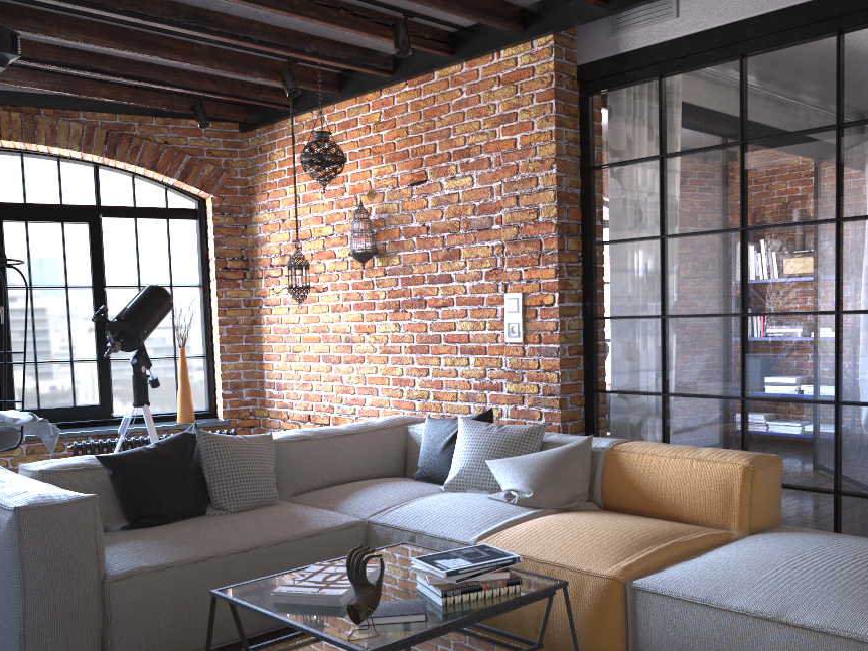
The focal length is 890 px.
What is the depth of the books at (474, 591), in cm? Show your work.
Opposite edges: (417, 587), (520, 589)
True span ≈ 30.4 cm
Span in the image = √((520 - 417)² + (589 - 587)²) = 103 px
Distance = focal length · true span / span in the image = 890 · 30.4 / 103 = 262.7 cm
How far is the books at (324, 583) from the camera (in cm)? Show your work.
Opposite edges: (271, 592), (375, 581)
True span ≈ 31.4 cm
Span in the image = √((375 - 271)² + (592 - 581)²) = 105 px
Distance = focal length · true span / span in the image = 890 · 31.4 / 105 = 266.2 cm
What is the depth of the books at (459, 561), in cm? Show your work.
Opposite edges: (415, 571), (512, 553)
True span ≈ 29.0 cm
Span in the image = √((512 - 415)² + (571 - 553)²) = 99 px
Distance = focal length · true span / span in the image = 890 · 29.0 / 99 = 260.7 cm
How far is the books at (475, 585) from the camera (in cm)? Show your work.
Opposite edges: (418, 585), (521, 581)
True span ≈ 30.4 cm
Span in the image = √((521 - 418)² + (585 - 581)²) = 103 px
Distance = focal length · true span / span in the image = 890 · 30.4 / 103 = 262.7 cm
